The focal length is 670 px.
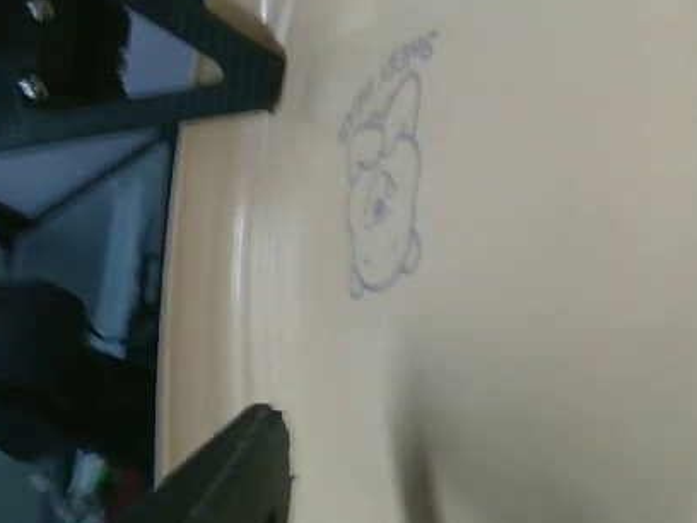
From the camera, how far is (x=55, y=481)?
529mm

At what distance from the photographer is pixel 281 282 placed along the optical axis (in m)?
0.18

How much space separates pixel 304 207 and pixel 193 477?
4.24 inches

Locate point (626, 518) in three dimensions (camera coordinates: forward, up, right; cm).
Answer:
(7.5, -2.9, 3.2)

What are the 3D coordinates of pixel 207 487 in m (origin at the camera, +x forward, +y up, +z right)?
(0.073, -0.023, -0.014)

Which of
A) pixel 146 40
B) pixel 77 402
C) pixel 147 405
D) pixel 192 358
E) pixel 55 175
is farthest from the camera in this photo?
pixel 55 175

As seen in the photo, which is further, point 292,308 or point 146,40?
point 146,40

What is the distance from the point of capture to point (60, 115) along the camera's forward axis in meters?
0.19

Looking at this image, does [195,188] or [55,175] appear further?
[55,175]

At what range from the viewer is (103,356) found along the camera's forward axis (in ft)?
1.46

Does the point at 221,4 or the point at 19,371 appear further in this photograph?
the point at 19,371

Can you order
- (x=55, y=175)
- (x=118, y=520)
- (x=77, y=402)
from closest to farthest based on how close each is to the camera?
(x=118, y=520) < (x=77, y=402) < (x=55, y=175)

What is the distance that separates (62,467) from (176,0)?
17.50 inches

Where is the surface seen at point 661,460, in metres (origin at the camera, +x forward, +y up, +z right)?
(0.073, -0.022, 0.035)

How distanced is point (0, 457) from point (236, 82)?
0.52m

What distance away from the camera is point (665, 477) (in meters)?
0.07

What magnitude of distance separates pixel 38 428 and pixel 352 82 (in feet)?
1.09

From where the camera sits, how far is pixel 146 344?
1.761 ft

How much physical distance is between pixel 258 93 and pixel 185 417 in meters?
0.10

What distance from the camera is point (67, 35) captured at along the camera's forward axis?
18.7 cm

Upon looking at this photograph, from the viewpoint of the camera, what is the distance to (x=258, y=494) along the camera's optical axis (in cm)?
9.0

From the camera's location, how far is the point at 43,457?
43.0 centimetres
